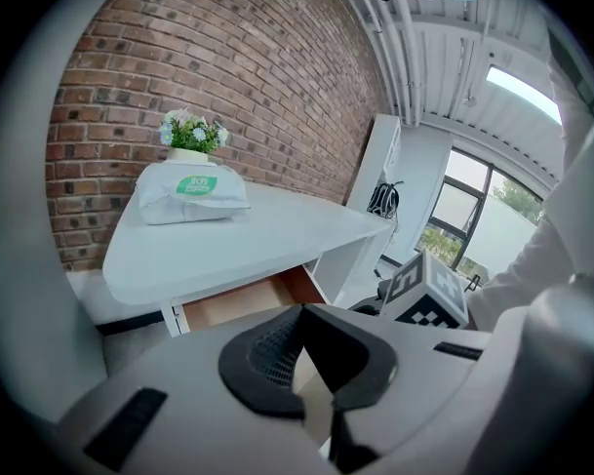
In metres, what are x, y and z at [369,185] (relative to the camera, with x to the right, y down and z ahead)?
(0.799, -0.573, 1.479)

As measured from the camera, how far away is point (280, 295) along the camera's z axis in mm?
395

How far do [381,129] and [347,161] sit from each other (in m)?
0.60

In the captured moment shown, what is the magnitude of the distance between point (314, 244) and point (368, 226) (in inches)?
16.30

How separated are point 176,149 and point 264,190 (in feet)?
1.09

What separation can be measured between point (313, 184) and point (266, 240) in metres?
1.08

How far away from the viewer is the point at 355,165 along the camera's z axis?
1.53 meters

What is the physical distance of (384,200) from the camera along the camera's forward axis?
149.9cm

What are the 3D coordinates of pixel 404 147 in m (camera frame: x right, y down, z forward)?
(1.908, -1.597, 2.020)

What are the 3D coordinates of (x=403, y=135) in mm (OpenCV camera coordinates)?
(1913, -1846, 1971)

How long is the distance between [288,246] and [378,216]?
173.6 centimetres

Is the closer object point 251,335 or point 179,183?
point 251,335

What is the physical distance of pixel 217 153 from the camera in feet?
1.72

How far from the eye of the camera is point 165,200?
96 millimetres

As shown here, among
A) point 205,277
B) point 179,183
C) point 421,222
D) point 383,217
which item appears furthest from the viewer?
point 421,222

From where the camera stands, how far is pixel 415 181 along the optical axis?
2.05 metres

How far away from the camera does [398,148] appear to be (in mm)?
1642

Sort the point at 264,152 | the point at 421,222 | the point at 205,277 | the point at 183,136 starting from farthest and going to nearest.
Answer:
the point at 421,222, the point at 264,152, the point at 183,136, the point at 205,277

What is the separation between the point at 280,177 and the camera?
844 mm

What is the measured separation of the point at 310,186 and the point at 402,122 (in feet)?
8.15

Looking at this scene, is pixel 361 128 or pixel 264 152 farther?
pixel 361 128

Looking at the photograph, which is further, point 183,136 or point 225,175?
point 183,136

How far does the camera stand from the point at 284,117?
2.141 feet
